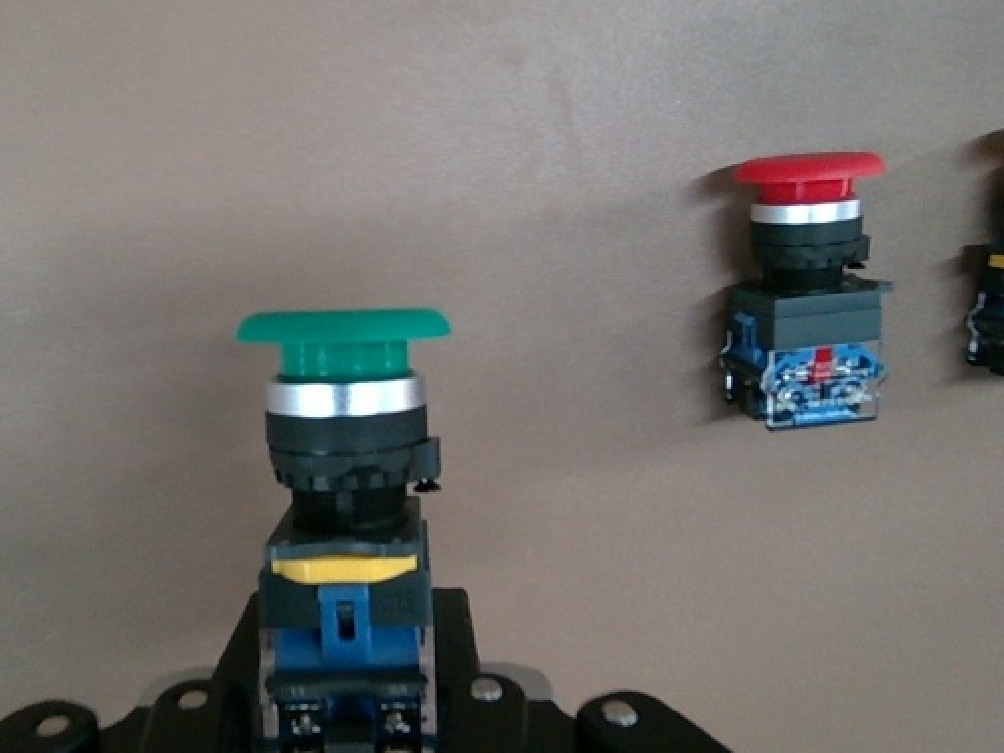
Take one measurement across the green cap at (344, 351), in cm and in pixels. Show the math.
Actual span ≈ 1.2 cm
Opposite edges: (343, 310), (345, 381)
Apparent span = √((345 − 343)² + (381 − 310)²) = 71 px
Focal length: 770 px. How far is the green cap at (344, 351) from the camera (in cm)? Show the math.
Distance = focal length × actual span / apparent span = 770 × 1.2 / 71 = 13.0 cm
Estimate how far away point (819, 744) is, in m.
0.278
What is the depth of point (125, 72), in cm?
22.0
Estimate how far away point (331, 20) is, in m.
0.221
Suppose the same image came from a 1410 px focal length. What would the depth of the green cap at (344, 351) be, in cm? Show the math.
Distance = focal length × actual span / apparent span = 1410 × 1.2 / 71 = 23.8 cm
